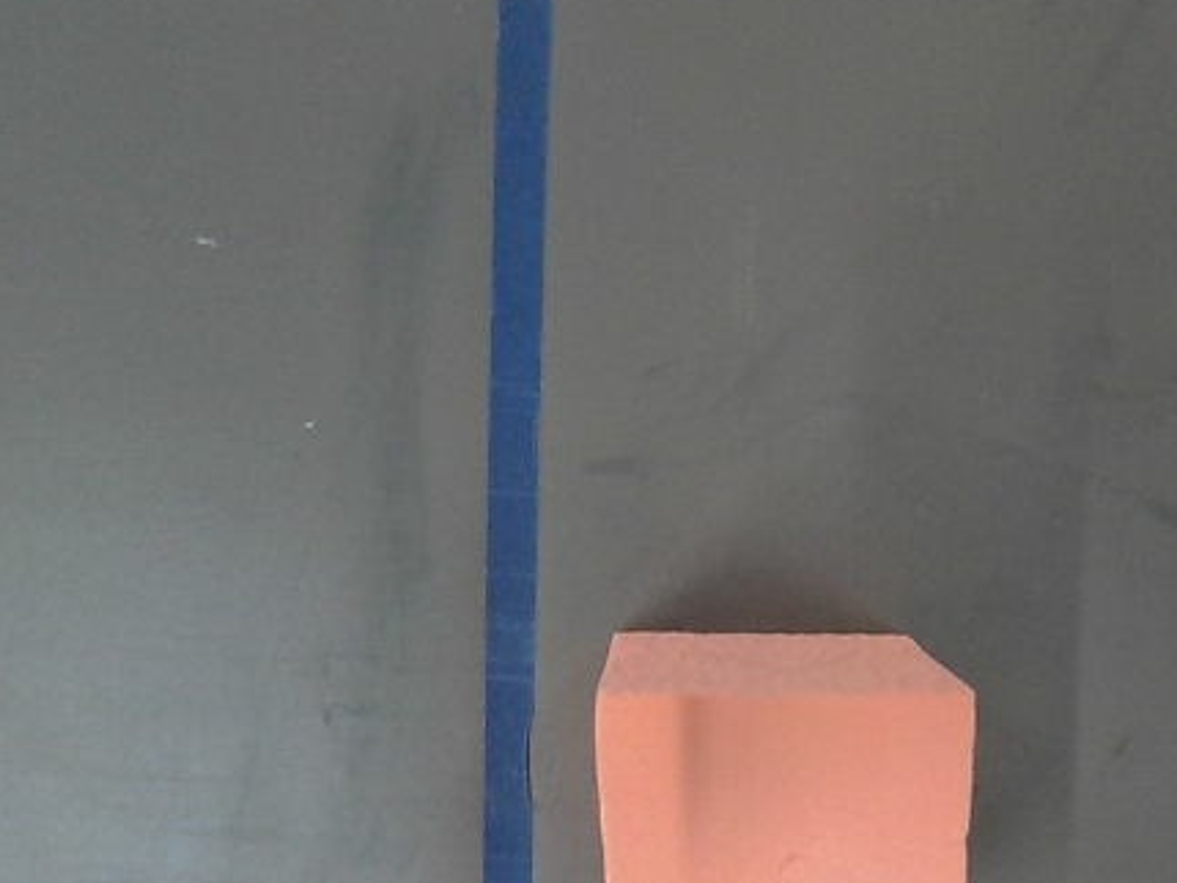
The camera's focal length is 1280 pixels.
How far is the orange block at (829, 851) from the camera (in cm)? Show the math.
True span ≈ 5.6 cm
Edges: (604, 851), (964, 851)
Span in the image = 964 - 604 = 360 px
Depth = focal length * true span / span in the image = 1280 * 5.6 / 360 = 19.9 cm
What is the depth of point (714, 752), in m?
0.198
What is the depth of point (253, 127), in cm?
24.0
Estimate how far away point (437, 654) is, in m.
0.255
